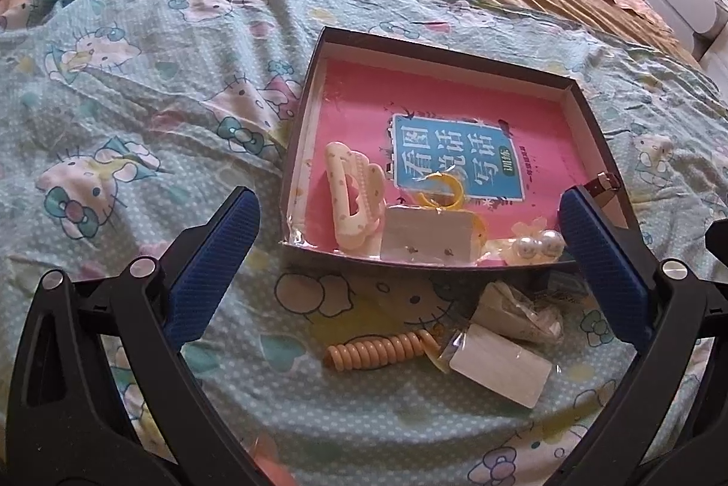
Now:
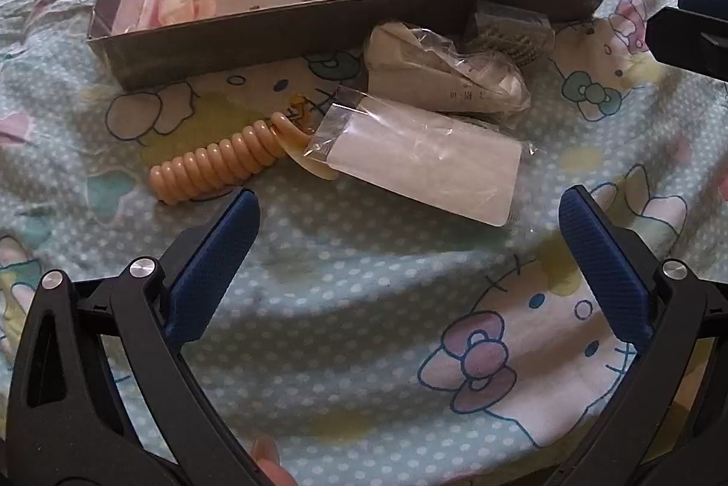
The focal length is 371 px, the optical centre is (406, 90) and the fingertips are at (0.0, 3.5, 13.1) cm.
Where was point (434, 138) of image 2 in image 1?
[509, 359]
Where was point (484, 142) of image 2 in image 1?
[533, 363]
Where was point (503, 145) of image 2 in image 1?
[543, 365]
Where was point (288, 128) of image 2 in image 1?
[430, 341]
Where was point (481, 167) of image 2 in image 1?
[529, 378]
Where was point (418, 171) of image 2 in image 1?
[497, 376]
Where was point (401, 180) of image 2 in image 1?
[487, 379]
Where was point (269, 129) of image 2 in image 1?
[418, 339]
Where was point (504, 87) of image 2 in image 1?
[551, 329]
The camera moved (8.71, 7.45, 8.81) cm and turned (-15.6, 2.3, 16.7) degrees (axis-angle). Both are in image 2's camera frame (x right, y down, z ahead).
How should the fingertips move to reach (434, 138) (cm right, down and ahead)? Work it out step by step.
Same point in image 1: (509, 359)
Lens distortion: too large to triangulate
Depth by eye ≈ 13.9 cm
Right of the camera = (x - centre x) × depth / focal length = (434 - 406) × 13.9 / 371 = 1.0 cm
Down from the camera = (y - centre y) × depth / focal length = (138 - 90) × 13.9 / 371 = 1.8 cm
Offset = (right, down, depth) - fingertips = (1.0, 1.8, 13.9) - (0.0, 3.5, 13.1) = (1.0, -1.7, 0.8) cm
Between the fingers? maybe
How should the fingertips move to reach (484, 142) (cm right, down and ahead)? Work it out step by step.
Same point in image 1: (533, 363)
Lens distortion: too large to triangulate
Depth by eye ≈ 13.7 cm
Right of the camera = (x - centre x) × depth / focal length = (484 - 406) × 13.7 / 371 = 2.9 cm
Down from the camera = (y - centre y) × depth / focal length = (142 - 90) × 13.7 / 371 = 1.9 cm
Offset = (right, down, depth) - fingertips = (2.9, 1.9, 13.7) - (0.0, 3.5, 13.1) = (2.9, -1.6, 0.6) cm
Between the fingers? maybe
